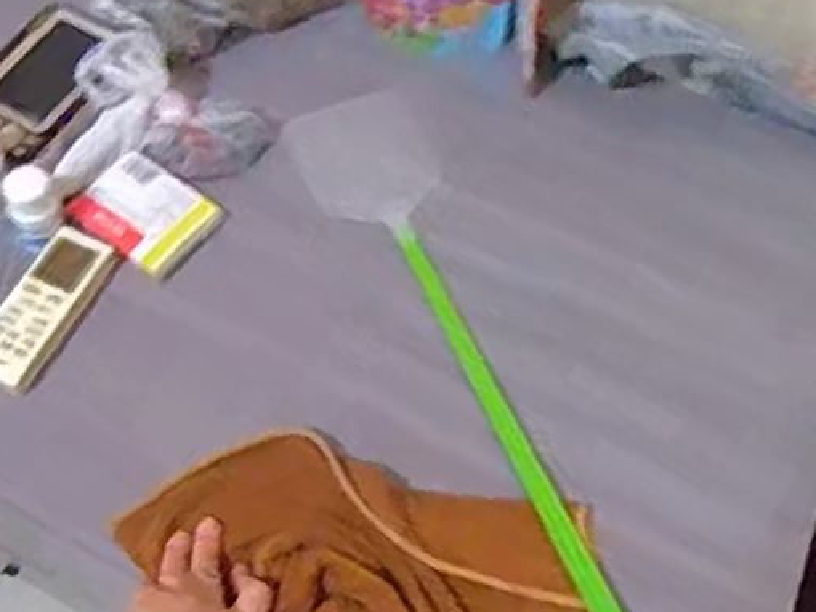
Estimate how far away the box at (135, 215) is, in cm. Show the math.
Opposite edges: (93, 180), (197, 249)
True size: about 9.3 cm
Size in the image = sqrt((197 - 93)^2 + (249 - 180)^2) = 125 px
Focal length: about 1040 px
Depth = focal length * true size / size in the image = 1040 * 9.3 / 125 = 77.4 cm
